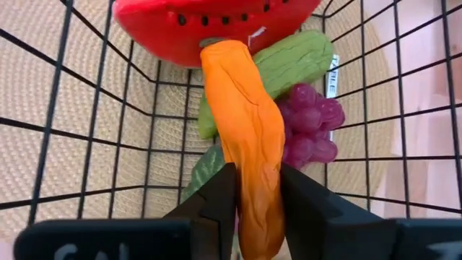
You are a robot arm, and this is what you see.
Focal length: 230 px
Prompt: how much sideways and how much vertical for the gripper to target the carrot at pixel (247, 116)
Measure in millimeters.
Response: Left by 4 millimetres, then up by 29 millimetres

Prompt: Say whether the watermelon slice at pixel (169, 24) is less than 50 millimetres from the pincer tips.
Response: No

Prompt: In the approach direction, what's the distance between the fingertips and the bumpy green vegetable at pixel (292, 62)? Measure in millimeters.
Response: 85 millimetres

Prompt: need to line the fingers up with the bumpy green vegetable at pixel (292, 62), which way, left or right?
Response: Right

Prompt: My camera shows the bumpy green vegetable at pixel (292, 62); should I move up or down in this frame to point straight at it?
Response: Up

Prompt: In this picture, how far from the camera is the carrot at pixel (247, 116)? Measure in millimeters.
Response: 96 millimetres

